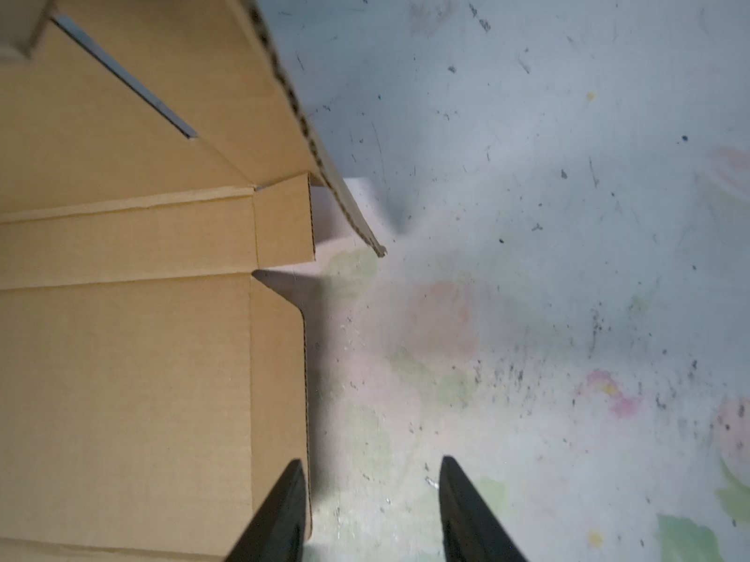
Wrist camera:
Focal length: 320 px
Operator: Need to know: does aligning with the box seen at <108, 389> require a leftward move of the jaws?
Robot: yes
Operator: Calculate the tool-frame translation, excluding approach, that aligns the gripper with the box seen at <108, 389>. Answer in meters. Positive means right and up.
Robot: [-0.173, -0.062]
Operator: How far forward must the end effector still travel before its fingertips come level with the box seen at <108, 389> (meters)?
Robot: 0.098
